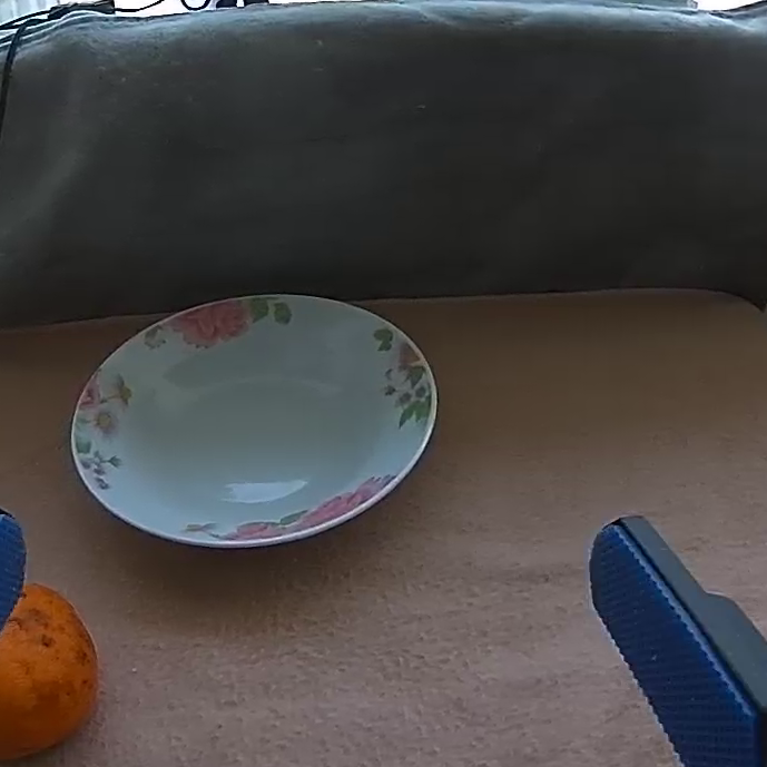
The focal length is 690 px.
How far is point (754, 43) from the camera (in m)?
0.31
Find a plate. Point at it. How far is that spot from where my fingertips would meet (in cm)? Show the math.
Where the fingertips would meet: at (308, 512), depth: about 12.9 cm
Plate: at (255, 433), depth: about 35.0 cm
Ahead = object depth - fingertip depth = 35.0 - 12.9 = 22.1 cm
Right of the fingertips: about -2.5 cm
Down from the fingertips: about 2.0 cm
Distance = sqrt(ahead^2 + right^2 + down^2) = sqrt(22.1^2 + (-2.5)^2 + 2.0^2) = 22.3 cm
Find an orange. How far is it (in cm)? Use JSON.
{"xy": [27, 689], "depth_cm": 19.5}
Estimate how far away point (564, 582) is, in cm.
26.0
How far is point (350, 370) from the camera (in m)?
0.37
